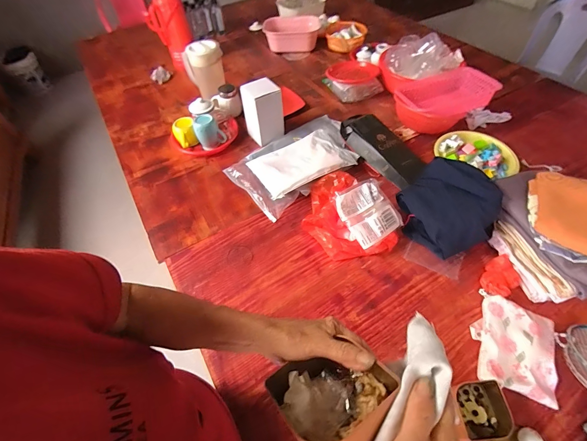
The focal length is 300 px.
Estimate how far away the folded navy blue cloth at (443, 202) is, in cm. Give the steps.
Endpoints: (412, 241), (483, 172)
Physical size ≈ 26.7 cm
Apparent size = √((483 − 412)² + (241 − 172)²) = 99 px
Depth = focal length × physical size ÷ apparent size = 300 × 26.7 ÷ 99 = 80.9 cm
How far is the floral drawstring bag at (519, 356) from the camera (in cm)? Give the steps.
Endpoints: (480, 289), (558, 409)
Physical size ≈ 32.5 cm
Apparent size = √((558 − 480)² + (409 − 289)²) = 143 px
Depth = focal length × physical size ÷ apparent size = 300 × 32.5 ÷ 143 = 68.2 cm
